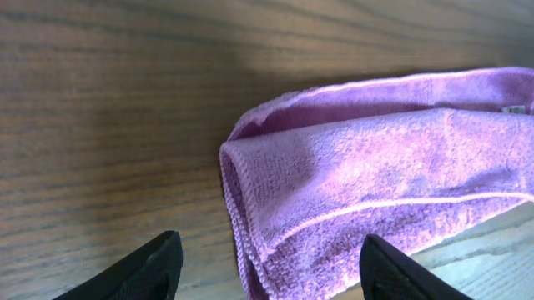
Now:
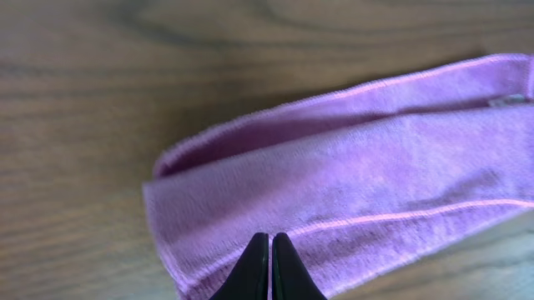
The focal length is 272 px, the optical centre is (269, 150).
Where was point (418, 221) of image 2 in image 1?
[447, 208]
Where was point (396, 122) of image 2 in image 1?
[437, 116]
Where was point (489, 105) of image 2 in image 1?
[502, 111]
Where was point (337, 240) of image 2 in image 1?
[383, 221]
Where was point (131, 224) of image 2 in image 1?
[190, 187]
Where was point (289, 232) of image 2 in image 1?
[347, 208]
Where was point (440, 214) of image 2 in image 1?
[465, 202]
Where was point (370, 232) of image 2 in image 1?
[410, 215]
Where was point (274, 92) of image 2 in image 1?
[331, 70]
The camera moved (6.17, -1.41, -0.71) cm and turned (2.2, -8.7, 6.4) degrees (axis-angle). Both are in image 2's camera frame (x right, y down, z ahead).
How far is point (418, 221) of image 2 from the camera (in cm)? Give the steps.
Match in image 1: (447, 208)
Lens distortion: small
With the camera's turn undone = (447, 208) rotated by (-2.2, 8.7, -6.4) degrees = (522, 202)
Shift in x = 522 − 418 = 104 px
Pixels from centre = 522 − 269 = 253 px
Depth = (focal length × move right − pixels from centre × move ahead) ÷ shift = (272 × 6.17 − 253 × (-0.71)) ÷ 104 = (1678.24 − (-179.63)) ÷ 104 = 1857.87 ÷ 104 = 17.9 cm
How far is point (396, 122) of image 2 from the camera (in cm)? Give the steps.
Match in image 1: (437, 116)
Lens distortion: small
With the camera's turn undone = (437, 116) rotated by (-2.2, 8.7, -6.4) degrees = (494, 100)
Shift in x = 494 − 396 = 98 px
Pixels from centre = 494 − 269 = 225 px
Depth = (focal length × move right − pixels from centre × move ahead) ÷ shift = (272 × 6.17 − 225 × (-0.71)) ÷ 98 = (1678.24 − (-159.75)) ÷ 98 = 1837.99 ÷ 98 = 18.8 cm
